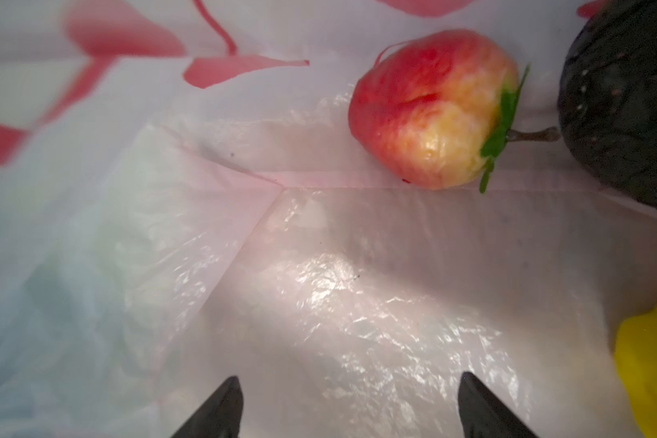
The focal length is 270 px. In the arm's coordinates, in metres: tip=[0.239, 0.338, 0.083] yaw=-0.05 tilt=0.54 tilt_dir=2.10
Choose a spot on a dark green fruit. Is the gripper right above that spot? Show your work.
Dark green fruit: at (641, 103)
Going straight down, the gripper lands at: (379, 319)
Offset right in the image: about 0.092 m
Offset up in the image: about 0.090 m
Image right, in the arm's axes = (cos(yaw), sin(yaw)) = (cos(-0.05), sin(-0.05)) = (0.999, -0.050)
Image up, in the arm's axes = (-sin(yaw), cos(yaw)) = (0.050, 0.999)
Move = offset right * image right + offset up * image up = 0.092 * (0.999, -0.050) + 0.090 * (0.050, 0.999) = (0.096, 0.085) m
New position = tip + move = (0.239, 0.338) + (0.096, 0.085) = (0.335, 0.423) m
Length of the move = sqrt(0.096^2 + 0.085^2) = 0.128 m
Lined up (within 0.02 m)? 0.128 >= 0.02, so no
